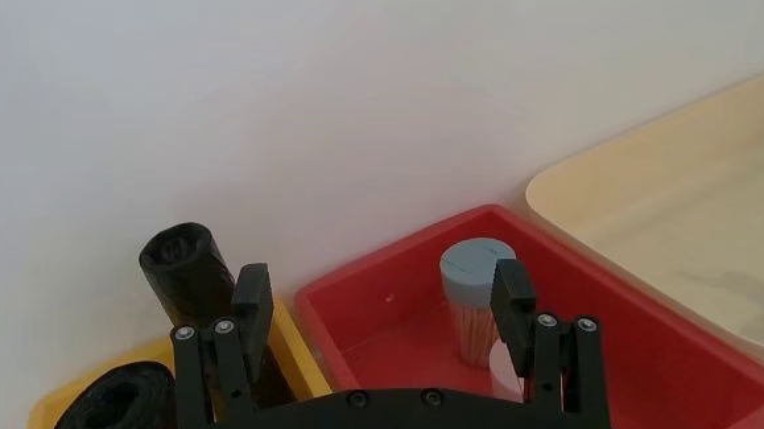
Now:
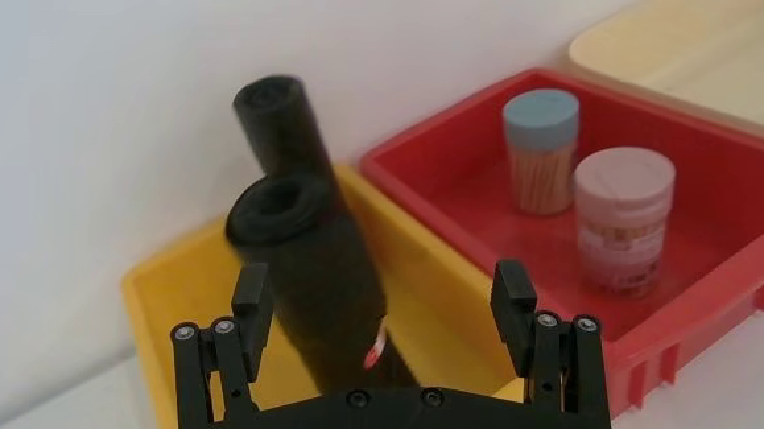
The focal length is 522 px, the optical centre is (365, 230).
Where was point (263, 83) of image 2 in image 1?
[174, 232]
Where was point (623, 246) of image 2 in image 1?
out of view
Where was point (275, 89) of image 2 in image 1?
[184, 240]
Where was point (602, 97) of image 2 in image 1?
[543, 245]
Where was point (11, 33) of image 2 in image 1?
out of view
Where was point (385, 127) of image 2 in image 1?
[328, 259]
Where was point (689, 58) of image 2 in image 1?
[666, 192]
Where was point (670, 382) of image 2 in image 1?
out of view
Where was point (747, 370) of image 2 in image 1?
out of view
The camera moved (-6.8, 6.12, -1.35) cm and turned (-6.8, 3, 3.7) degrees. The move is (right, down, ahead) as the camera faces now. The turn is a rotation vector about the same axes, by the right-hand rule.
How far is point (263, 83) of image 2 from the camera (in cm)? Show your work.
Match in image 1: (174, 232)
Lens distortion: small
Without the rotation = (174, 232) rotated by (6.8, -3, -3.7) degrees = (140, 183)
Disparity in x = 140 − 263 = -123 px
Pixels from centre = 140 − 365 = -225 px
Depth = (focal length × move right − pixels from centre × move ahead) / disparity = (522 × (-6.8) − (-225) × (-1.35)) / (-123) = (-3549.6 − 303.75) / (-123) = -3853.35 / (-123) = 31.3 cm
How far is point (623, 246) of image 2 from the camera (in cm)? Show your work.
Match in image 1: out of view, so can't triangulate
Depth ≈ 29.5 cm
